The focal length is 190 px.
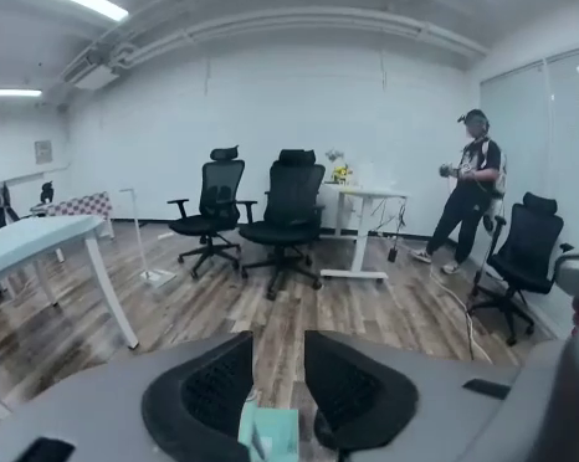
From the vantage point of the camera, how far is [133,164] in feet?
8.697

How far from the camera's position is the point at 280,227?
4.644ft

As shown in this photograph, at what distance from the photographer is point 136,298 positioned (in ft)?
3.691

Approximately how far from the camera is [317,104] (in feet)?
7.190

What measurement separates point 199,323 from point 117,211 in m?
3.685

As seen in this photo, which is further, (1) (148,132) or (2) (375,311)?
(1) (148,132)

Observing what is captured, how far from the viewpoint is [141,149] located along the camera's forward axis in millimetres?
2563

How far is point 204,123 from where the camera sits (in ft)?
7.820

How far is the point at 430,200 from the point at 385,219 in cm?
73.3

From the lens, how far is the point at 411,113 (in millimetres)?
2060

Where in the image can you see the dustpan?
(273,437)

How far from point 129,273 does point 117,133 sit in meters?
2.978

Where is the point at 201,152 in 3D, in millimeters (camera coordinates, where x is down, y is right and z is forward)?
(-1189, -1283, 2517)

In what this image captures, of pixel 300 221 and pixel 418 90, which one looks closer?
pixel 300 221

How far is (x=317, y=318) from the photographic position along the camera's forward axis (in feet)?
3.669

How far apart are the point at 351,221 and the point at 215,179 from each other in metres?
1.861

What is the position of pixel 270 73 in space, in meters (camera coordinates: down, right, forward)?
(-2.115, -0.229, 2.109)

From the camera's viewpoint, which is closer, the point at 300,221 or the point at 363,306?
the point at 363,306
